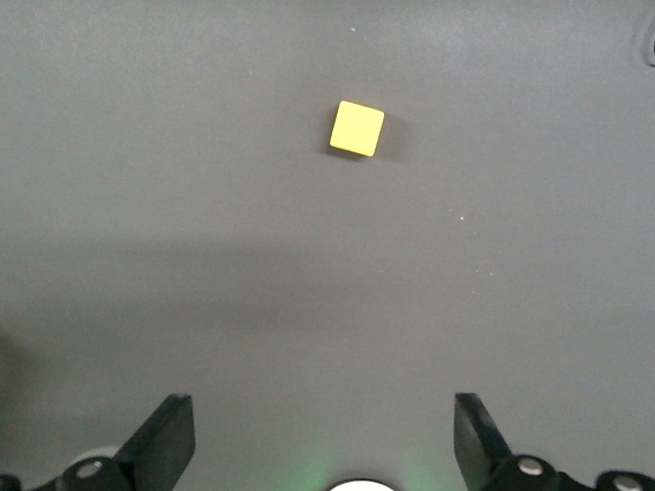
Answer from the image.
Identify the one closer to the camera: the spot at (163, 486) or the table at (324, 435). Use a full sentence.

Looking at the spot at (163, 486) and the table at (324, 435), what sits nearer the lens is the spot at (163, 486).

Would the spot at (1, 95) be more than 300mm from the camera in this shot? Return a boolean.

true

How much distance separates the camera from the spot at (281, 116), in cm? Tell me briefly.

The camera is separated from the spot at (281, 116) by 54.1cm.

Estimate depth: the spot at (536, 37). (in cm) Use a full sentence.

In this image, the depth of the spot at (536, 37) is roughly 49.1cm.

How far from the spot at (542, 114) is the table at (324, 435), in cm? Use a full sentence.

Measured point to point, the table at (324, 435) and the spot at (542, 114) are 52.7cm apart.

